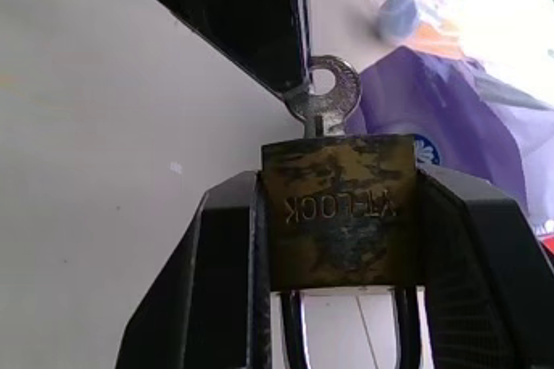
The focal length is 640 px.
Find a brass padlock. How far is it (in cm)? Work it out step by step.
Pixel: (342, 192)
Endpoints: (338, 136), (342, 286)
Apparent span = sqrt((342 - 338)^2 + (286 - 136)^2) = 150 px
True span ≈ 2.3 cm
Depth = focal length * true span / apparent span = 640 * 2.3 / 150 = 9.8 cm
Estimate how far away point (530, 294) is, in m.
0.064
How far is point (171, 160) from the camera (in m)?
0.279
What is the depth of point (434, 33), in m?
0.388
